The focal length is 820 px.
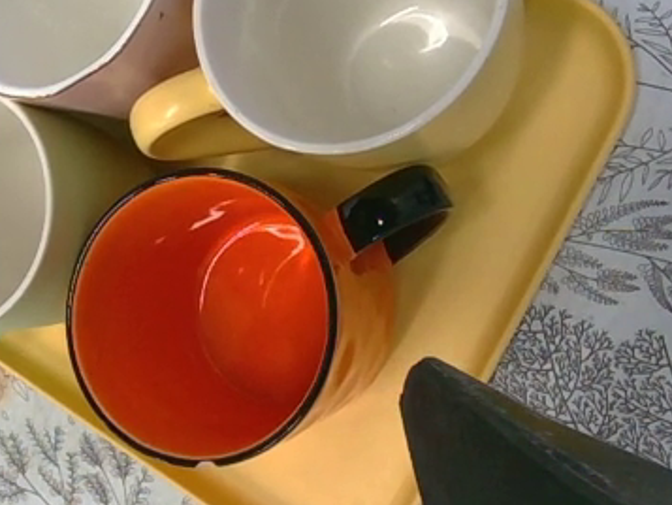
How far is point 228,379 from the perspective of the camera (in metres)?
0.312

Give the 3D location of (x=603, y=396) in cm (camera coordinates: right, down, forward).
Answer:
(8.6, 4.8, 28.8)

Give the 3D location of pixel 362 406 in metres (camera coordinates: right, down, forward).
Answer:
(0.008, 0.057, 0.307)

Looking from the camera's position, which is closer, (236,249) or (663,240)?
(663,240)

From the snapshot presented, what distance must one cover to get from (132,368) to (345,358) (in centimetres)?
7.7

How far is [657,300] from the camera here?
0.935ft

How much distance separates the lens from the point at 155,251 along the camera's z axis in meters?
0.275

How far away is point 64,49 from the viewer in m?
0.241

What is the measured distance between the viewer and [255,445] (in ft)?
0.743

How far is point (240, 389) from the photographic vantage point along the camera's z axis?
31.0 centimetres

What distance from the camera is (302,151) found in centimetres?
20.8

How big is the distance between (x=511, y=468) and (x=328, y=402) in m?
0.138

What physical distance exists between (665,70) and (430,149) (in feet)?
0.309

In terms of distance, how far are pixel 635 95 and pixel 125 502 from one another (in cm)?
24.8

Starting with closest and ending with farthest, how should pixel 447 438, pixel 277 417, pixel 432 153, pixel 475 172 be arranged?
1. pixel 447 438
2. pixel 432 153
3. pixel 277 417
4. pixel 475 172

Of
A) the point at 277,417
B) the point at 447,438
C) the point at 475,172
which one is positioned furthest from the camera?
the point at 475,172

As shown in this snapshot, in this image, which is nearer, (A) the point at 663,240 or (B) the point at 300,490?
(A) the point at 663,240

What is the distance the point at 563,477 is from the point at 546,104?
0.217m

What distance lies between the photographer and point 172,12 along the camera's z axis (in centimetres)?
22.0

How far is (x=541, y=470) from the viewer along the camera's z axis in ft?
0.326

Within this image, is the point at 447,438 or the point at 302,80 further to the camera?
the point at 302,80

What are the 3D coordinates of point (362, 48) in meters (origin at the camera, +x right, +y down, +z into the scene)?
(0.008, -0.073, 0.303)

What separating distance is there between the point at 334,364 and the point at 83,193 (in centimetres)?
9.3
